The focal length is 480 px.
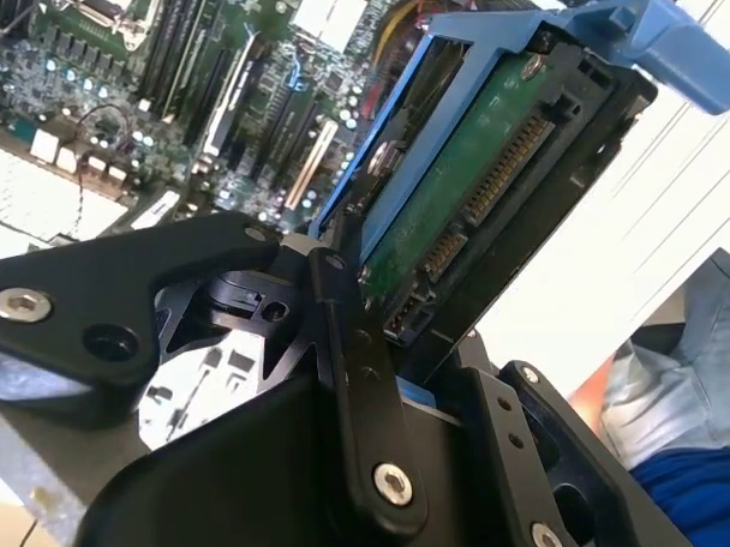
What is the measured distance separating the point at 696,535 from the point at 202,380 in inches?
34.99

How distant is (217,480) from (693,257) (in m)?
0.59

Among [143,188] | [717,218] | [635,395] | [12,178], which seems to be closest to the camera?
[12,178]

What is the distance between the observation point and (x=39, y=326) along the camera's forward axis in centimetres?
6.4

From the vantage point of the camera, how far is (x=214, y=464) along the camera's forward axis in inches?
2.55

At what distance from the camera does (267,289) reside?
4.26 inches

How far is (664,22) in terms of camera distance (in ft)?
0.25

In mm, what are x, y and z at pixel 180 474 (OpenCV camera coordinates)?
(-24, 26, 61)

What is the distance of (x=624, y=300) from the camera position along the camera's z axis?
542mm

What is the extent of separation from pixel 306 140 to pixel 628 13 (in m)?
0.36

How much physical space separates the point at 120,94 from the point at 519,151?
0.40 meters

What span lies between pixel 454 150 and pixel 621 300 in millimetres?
508

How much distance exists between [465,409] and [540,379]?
0.099ft

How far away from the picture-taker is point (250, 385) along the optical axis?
1.856ft

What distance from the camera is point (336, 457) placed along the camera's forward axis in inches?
2.72

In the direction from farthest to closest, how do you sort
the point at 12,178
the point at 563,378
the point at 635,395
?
the point at 635,395, the point at 563,378, the point at 12,178

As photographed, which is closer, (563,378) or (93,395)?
(93,395)

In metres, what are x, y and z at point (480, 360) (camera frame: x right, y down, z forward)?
(0.029, 0.022, 0.119)

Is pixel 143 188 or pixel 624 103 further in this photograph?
pixel 143 188

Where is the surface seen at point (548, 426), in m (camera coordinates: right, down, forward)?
(0.042, 0.035, 0.109)

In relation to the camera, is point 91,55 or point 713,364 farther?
point 713,364

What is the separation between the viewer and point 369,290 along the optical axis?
0.12m

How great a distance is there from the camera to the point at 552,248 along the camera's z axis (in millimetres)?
507
